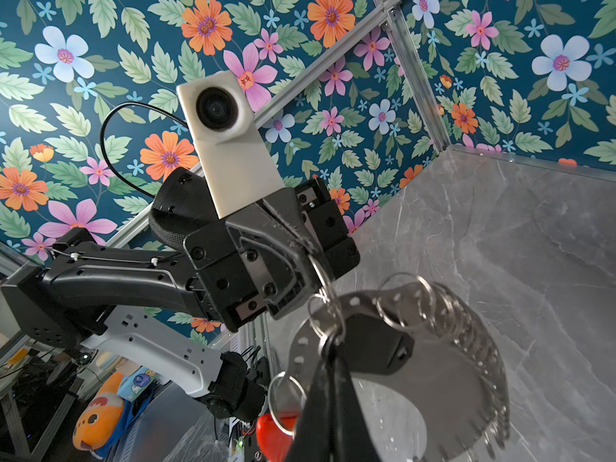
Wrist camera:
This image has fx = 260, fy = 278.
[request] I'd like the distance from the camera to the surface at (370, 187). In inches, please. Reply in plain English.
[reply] Along the camera's viewing axis, the surface at (370, 187) is 31.8 inches out.
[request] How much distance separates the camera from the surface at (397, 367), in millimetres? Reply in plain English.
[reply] The surface at (397, 367) sits 107 millimetres from the camera.
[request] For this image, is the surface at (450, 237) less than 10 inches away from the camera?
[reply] No.
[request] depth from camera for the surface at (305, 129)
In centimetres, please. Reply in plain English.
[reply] Seen from the camera, the surface at (305, 129) lies at a depth of 70.0 centimetres.
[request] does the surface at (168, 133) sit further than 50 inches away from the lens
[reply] No.
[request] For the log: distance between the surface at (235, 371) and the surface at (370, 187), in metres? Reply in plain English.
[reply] The estimated distance from the surface at (370, 187) to the surface at (235, 371) is 0.587 metres.
